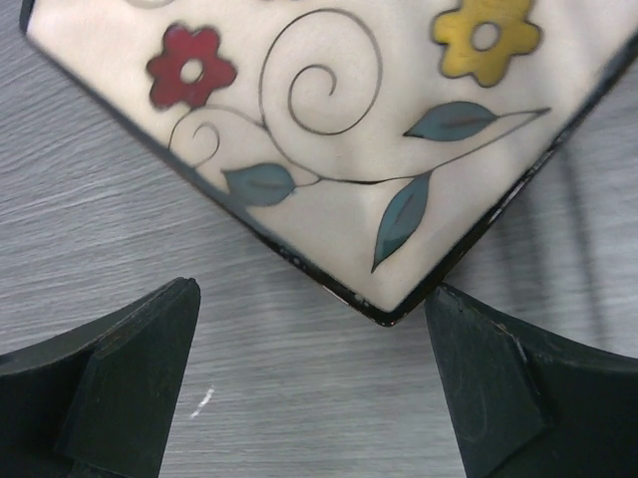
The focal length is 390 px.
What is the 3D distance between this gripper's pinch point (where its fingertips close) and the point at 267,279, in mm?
33

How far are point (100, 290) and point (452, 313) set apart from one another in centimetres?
18.0

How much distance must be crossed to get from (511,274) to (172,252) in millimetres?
149

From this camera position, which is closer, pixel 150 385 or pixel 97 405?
pixel 97 405

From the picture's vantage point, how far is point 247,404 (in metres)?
0.189

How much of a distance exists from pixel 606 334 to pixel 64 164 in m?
0.255

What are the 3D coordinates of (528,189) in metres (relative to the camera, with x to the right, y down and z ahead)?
(0.075, -0.018, 0.139)

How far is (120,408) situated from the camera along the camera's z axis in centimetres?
9.0

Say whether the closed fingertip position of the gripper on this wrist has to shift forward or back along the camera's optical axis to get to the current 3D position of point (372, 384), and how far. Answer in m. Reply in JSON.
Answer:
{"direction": "forward", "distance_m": 0.019}

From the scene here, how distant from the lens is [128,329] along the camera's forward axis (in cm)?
9.4

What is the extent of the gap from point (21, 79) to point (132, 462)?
20.7 centimetres

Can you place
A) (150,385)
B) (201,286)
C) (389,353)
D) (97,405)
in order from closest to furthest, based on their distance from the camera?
(97,405)
(150,385)
(389,353)
(201,286)

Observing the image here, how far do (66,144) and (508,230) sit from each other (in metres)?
0.213

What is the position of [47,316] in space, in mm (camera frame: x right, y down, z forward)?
(-156, 43, 221)

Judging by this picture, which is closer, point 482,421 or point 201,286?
point 482,421

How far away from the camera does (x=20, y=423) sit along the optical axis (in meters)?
0.060

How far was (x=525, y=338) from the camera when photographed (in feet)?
0.287

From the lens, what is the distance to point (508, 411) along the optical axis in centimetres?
8.6

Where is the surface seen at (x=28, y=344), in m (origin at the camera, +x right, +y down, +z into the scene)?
(-0.173, 0.061, 0.230)

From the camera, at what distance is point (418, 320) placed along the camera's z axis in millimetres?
158

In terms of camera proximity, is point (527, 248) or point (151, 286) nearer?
point (527, 248)

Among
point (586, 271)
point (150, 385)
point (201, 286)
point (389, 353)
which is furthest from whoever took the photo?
point (201, 286)

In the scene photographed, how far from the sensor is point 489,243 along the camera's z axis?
0.478ft

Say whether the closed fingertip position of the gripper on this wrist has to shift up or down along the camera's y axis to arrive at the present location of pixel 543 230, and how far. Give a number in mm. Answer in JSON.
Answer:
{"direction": "up", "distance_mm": 22}

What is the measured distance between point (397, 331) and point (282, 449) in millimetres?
84

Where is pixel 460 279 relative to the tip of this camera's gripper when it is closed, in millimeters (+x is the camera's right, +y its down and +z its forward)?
(58, -3, 2)

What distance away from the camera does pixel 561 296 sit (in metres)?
0.141
